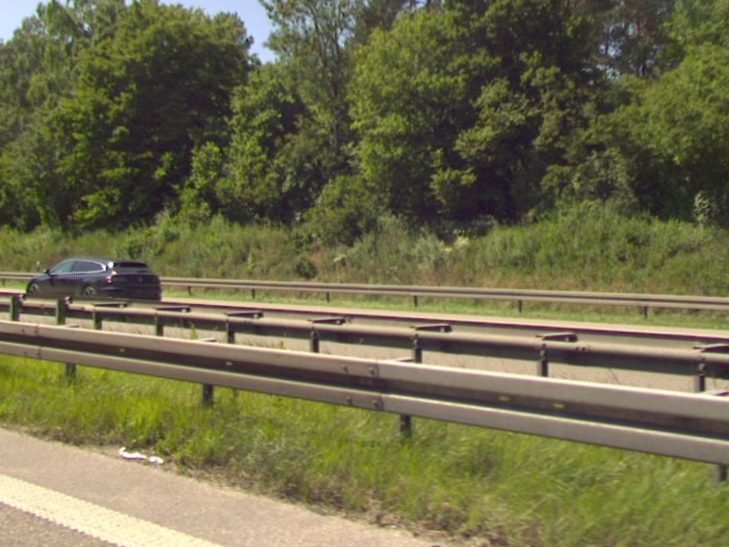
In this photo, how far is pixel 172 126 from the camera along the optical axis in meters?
53.7

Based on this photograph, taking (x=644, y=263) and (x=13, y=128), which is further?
(x=13, y=128)

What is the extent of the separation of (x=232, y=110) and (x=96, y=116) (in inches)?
315

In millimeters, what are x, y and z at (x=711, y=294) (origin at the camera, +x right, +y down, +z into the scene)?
(9928, 576, 27017)

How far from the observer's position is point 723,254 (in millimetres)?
28234

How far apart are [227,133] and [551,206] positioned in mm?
21081

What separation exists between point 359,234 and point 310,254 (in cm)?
247

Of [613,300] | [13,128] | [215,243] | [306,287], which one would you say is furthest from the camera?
[13,128]

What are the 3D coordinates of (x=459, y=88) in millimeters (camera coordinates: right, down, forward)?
(3760, -7064, 36836)

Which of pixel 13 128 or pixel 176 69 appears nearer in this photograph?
pixel 176 69

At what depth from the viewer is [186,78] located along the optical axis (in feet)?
181

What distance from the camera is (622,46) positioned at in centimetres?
5314

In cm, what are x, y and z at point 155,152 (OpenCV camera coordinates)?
(-1169, -656, 5268)

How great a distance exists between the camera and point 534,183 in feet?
120

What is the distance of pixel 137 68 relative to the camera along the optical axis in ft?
175

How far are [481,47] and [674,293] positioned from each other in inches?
619

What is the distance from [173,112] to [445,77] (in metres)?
20.6

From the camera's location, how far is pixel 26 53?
2747 inches

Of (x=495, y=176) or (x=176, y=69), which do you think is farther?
(x=176, y=69)

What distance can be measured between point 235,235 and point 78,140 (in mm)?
15418

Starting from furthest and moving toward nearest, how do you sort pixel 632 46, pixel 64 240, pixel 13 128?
pixel 13 128, pixel 64 240, pixel 632 46

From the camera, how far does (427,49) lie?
125ft

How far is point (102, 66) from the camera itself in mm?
53346
